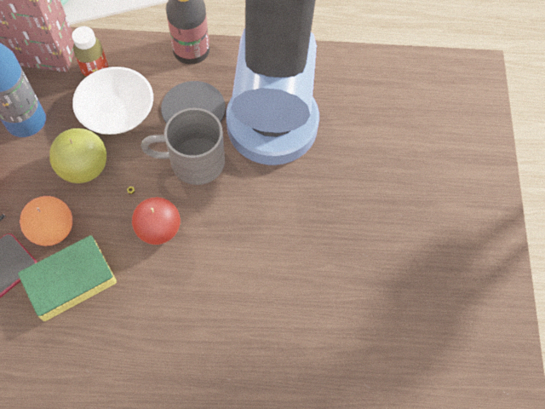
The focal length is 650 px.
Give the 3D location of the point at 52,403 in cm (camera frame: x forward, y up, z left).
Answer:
(81.2, -24.7, 27.4)

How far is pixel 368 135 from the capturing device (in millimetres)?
988

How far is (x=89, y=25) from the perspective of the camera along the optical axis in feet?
7.22

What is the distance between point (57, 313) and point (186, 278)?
174mm

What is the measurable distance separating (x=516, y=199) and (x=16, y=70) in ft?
2.36

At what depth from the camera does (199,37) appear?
3.238 feet

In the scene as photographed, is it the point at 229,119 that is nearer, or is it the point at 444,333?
the point at 444,333

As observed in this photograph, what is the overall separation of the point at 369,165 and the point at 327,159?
62 mm

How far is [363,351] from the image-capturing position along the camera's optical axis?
85.0 cm

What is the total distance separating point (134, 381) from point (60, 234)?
8.51 inches

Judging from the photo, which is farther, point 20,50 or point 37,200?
point 20,50

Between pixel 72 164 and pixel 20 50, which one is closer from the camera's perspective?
pixel 72 164

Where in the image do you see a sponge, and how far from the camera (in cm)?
(66, 278), 85.1 cm

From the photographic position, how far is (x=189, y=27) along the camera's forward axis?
0.96m

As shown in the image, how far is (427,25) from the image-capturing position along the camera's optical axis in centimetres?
223.8

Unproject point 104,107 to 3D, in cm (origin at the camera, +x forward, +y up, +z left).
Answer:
(99.2, 14.7, 25.6)

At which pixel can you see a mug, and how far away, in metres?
[192, 141], 0.972 metres

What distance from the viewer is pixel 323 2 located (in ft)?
7.44

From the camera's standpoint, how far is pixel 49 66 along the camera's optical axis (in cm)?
101.6
